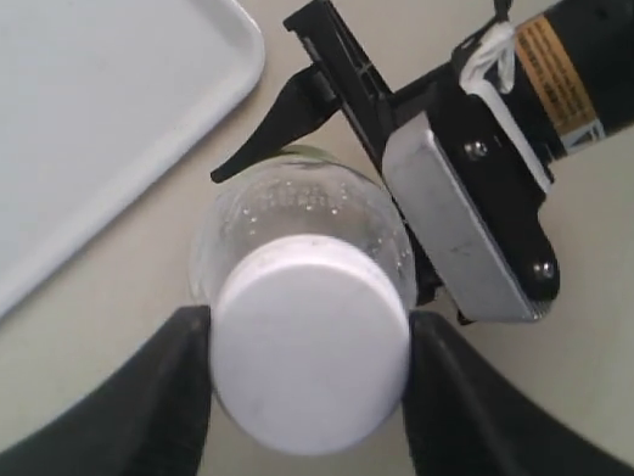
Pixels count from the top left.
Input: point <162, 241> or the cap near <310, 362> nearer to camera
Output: The cap near <310, 362>.
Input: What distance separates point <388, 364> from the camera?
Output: 10.5 cm.
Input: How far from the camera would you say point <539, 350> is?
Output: 34.2 cm.
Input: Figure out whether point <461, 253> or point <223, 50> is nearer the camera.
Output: Point <461, 253>.
